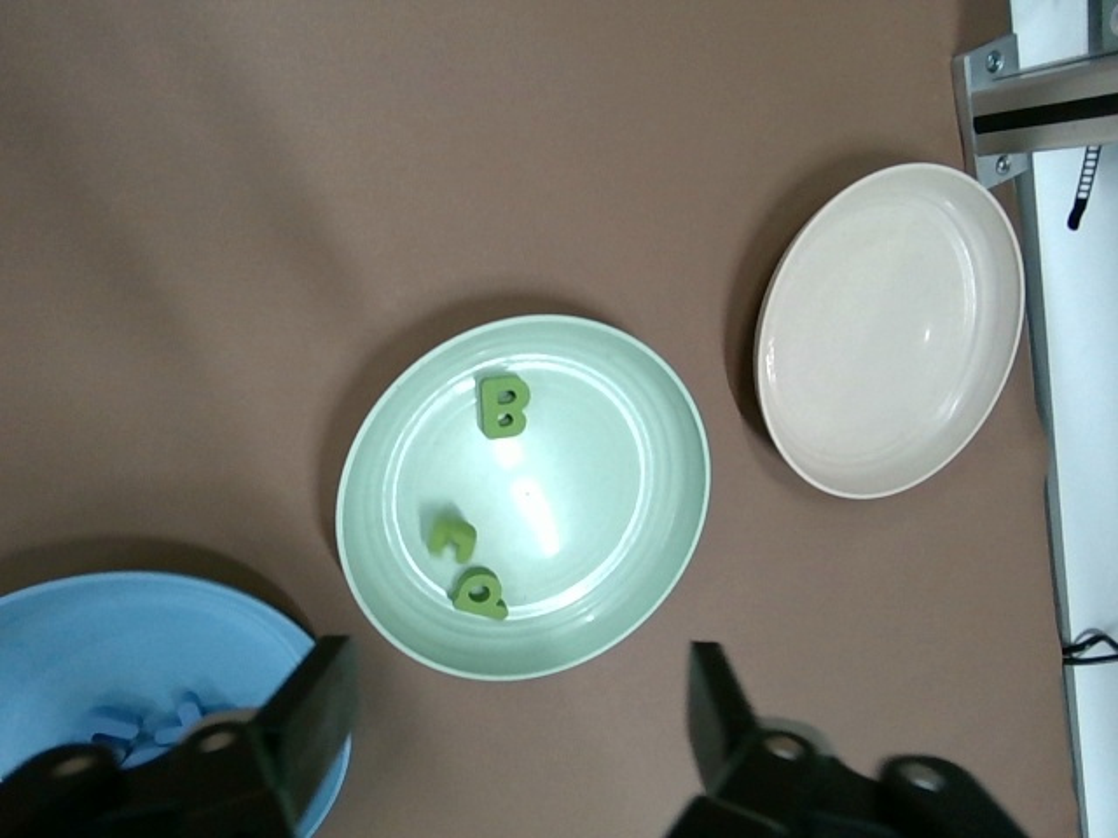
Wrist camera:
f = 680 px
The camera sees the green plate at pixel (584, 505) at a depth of 37.9 centimeters.
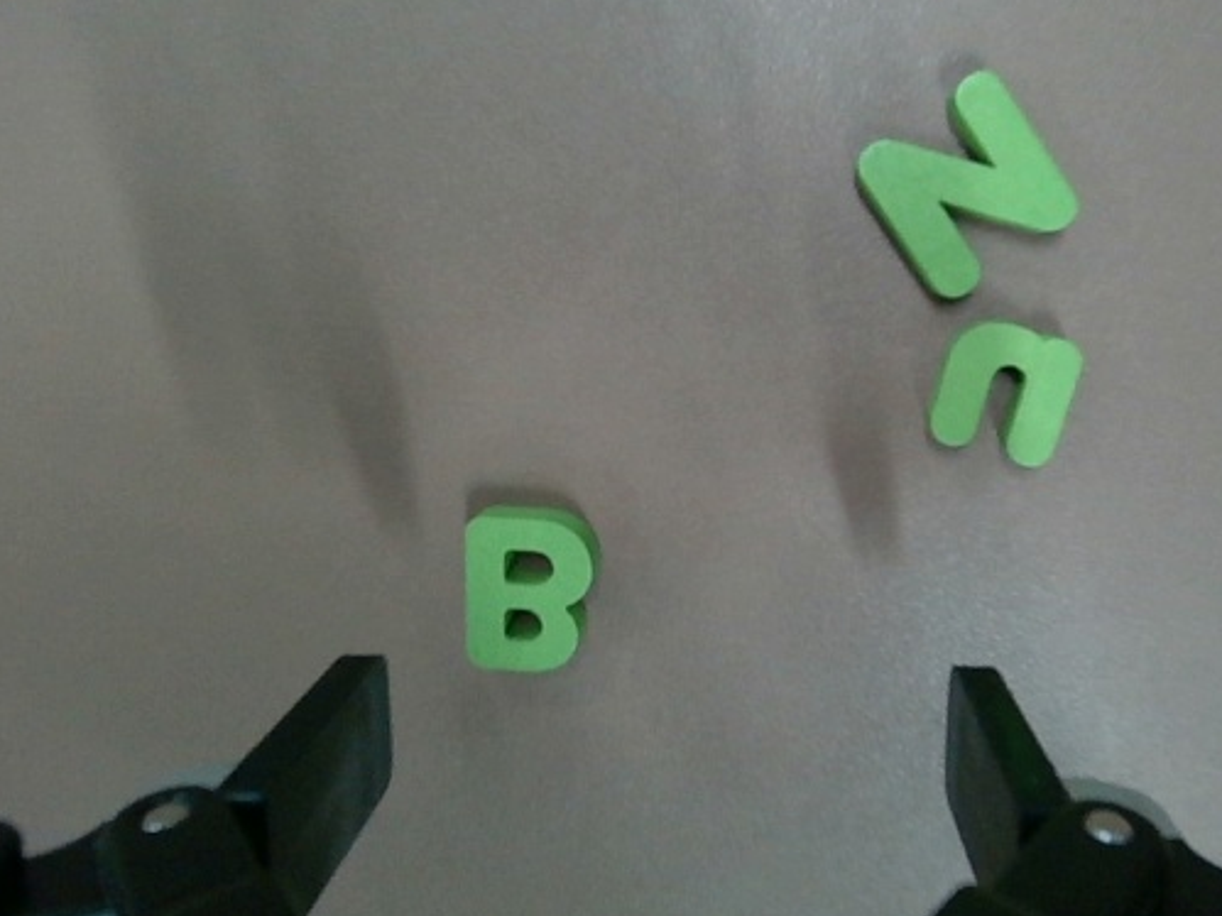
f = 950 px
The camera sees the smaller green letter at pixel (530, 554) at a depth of 19.0 centimeters.
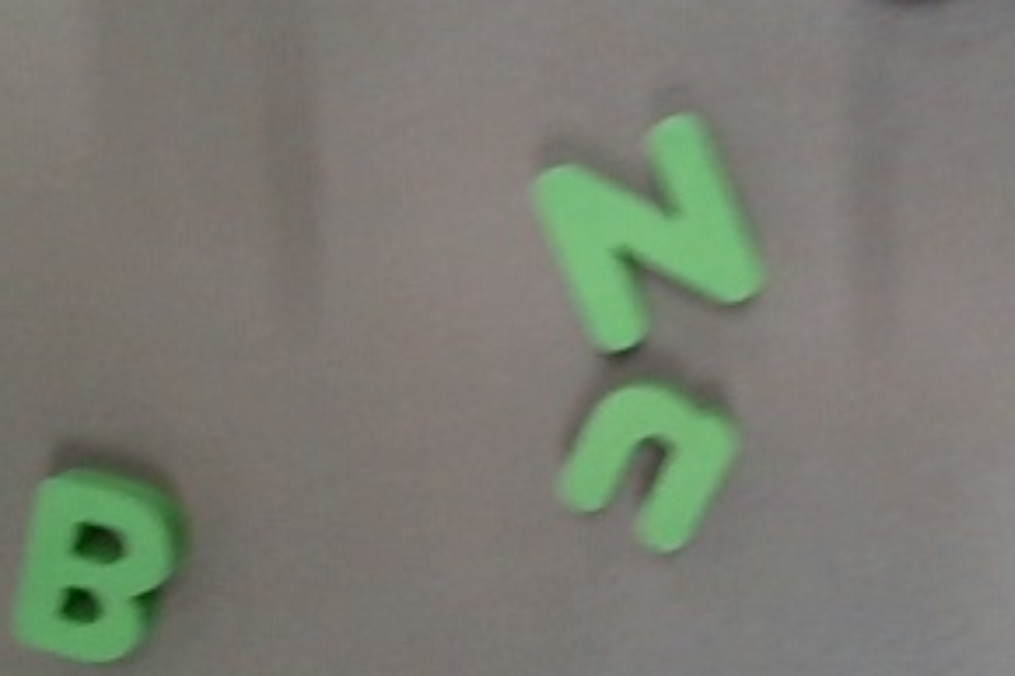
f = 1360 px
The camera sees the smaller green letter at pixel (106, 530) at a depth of 24.0 centimeters.
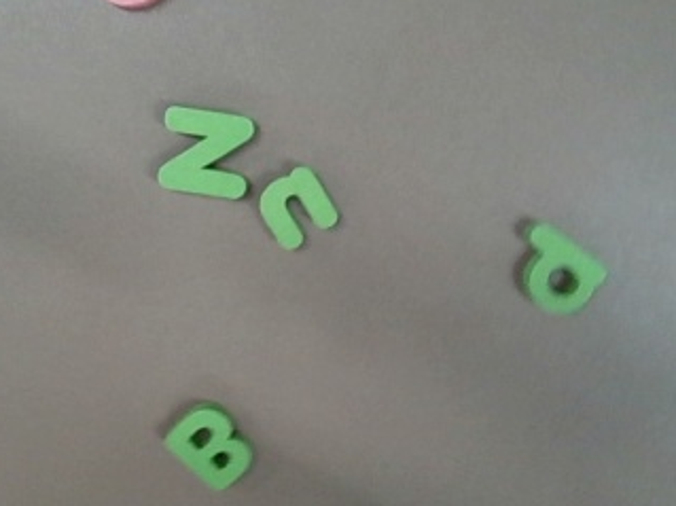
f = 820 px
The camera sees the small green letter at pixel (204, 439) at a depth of 32.4 centimeters.
